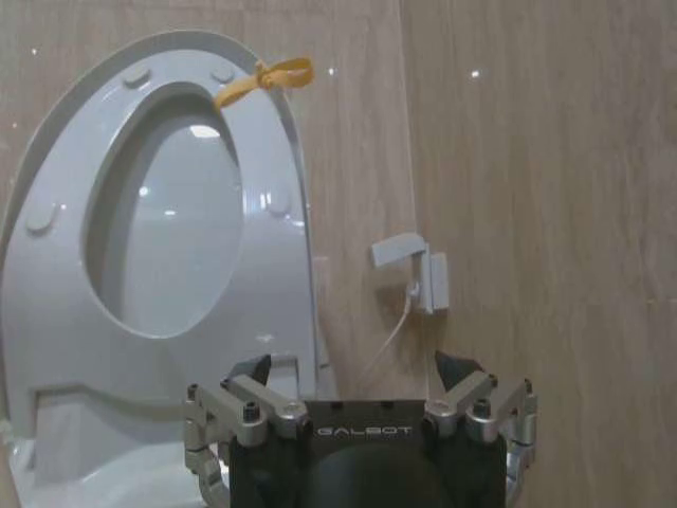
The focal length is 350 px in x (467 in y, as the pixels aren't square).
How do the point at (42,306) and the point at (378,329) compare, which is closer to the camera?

the point at (42,306)

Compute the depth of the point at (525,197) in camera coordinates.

43.7 cm

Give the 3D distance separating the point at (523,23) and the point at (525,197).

16.8 cm

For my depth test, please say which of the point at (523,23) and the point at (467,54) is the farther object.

the point at (467,54)

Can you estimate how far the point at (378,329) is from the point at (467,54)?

45.6 cm

